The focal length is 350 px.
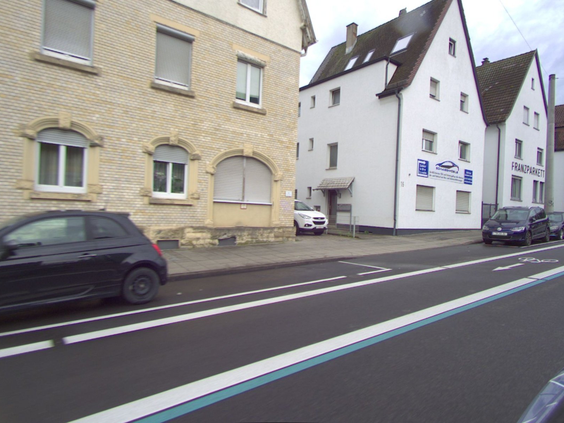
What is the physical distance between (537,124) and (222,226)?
2968cm

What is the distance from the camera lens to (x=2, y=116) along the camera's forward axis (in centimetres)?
822

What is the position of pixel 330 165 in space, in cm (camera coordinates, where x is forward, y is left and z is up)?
(2210, -308, 280)

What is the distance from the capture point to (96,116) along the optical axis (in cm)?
945

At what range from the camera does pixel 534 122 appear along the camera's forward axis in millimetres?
28713

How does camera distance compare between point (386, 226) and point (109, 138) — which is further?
point (386, 226)

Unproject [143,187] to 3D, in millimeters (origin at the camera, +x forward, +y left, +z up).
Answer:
(10210, 4057, 678)

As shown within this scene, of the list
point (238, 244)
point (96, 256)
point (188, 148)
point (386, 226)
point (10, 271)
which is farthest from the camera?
point (386, 226)

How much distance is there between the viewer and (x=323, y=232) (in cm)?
1741

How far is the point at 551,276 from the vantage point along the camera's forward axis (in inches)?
311

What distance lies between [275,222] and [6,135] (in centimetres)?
830

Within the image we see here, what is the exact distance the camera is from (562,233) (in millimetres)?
18273

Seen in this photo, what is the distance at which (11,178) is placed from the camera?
839cm

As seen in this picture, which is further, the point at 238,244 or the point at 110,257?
the point at 238,244

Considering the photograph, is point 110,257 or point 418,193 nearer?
point 110,257

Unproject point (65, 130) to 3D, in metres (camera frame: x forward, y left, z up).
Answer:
(9.16, 5.71, 2.05)

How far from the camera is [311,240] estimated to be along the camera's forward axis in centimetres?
1368

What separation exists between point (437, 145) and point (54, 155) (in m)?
18.4

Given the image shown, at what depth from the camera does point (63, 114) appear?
8.94 m

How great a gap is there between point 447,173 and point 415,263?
1232 cm

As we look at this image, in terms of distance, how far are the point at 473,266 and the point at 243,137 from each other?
8049mm

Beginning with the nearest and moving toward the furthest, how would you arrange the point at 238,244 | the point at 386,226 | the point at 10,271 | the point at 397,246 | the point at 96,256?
the point at 10,271 → the point at 96,256 → the point at 238,244 → the point at 397,246 → the point at 386,226

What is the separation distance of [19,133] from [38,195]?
1.49 metres
